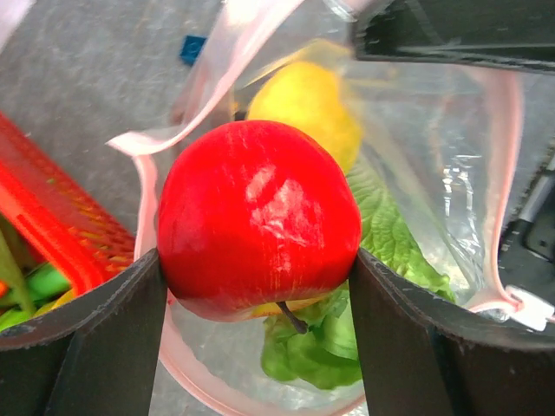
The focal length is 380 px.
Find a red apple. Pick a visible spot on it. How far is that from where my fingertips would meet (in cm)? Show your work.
Where the fingertips would meet: pixel (259, 256), depth ≈ 14.9 cm
Red apple: pixel (259, 237), depth ≈ 11.2 cm
Forward = object depth - fingertip depth = 11.2 - 14.9 = -3.7 cm
Right of the fingertips ≈ 0.1 cm
Down from the fingertips ≈ -1.0 cm
Total distance = sqrt(forward^2 + right^2 + down^2) = sqrt((-3.7)^2 + 0.1^2 + (-1.0)^2) = 3.8 cm
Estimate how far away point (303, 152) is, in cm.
12.3
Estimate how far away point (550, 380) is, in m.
0.048
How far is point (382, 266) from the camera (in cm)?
12.1
